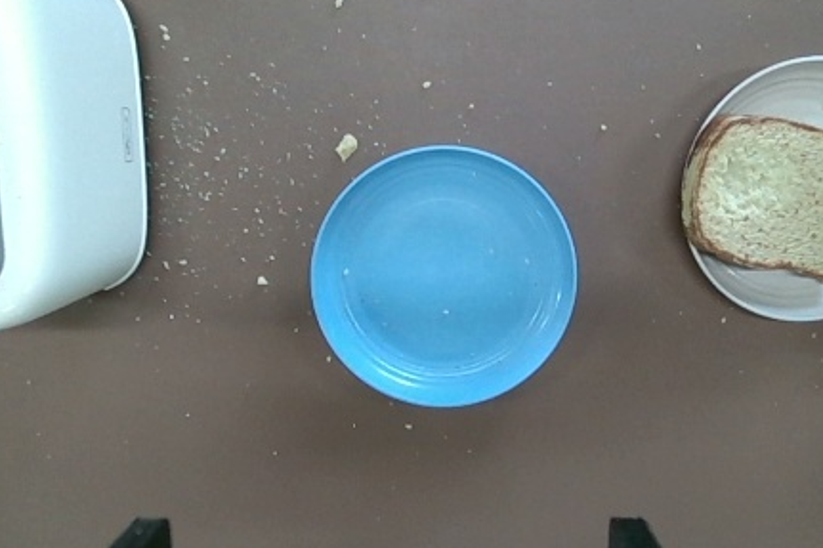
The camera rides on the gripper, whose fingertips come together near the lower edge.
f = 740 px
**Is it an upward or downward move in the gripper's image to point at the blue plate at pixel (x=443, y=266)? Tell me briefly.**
Shift up, then it points at the blue plate.

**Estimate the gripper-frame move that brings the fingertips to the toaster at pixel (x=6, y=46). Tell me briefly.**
Move the gripper 21.6cm left, 15.1cm up and 23.3cm forward.

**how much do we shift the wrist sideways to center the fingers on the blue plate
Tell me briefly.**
I'd say 1.3cm right.

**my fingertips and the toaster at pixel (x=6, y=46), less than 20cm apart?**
no

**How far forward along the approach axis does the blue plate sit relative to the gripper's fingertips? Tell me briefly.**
About 40.6cm along the axis.

